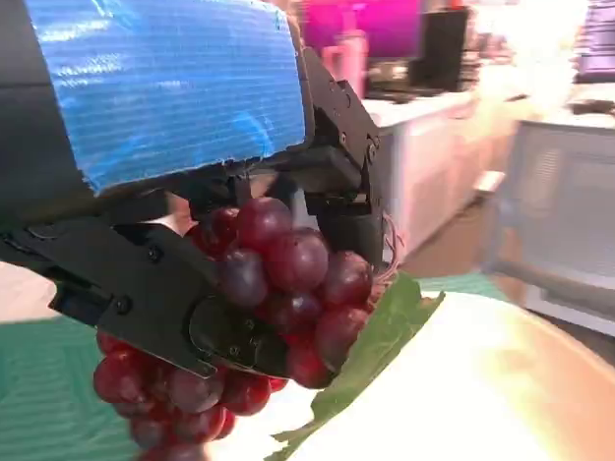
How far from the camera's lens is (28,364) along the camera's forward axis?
324 mm

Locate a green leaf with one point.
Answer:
[380, 338]

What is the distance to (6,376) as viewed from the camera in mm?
310

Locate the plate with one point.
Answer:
[463,397]

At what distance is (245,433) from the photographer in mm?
256

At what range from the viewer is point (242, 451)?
245 mm

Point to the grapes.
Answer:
[277, 279]
